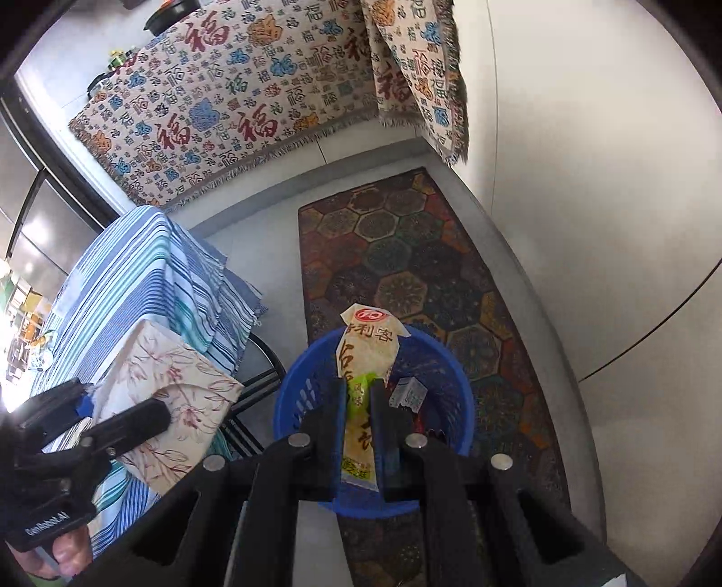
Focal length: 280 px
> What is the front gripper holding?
A snack wrapper.
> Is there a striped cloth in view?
Yes, on the left.
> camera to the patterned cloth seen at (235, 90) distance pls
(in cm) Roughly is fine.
Roughly 52 centimetres.
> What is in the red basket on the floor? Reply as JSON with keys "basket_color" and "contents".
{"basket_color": "blue, not red", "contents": "a small white box or packet, among other items"}
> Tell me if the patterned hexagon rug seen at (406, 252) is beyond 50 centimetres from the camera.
Yes.
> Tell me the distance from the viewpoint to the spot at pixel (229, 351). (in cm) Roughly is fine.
Roughly 41 centimetres.
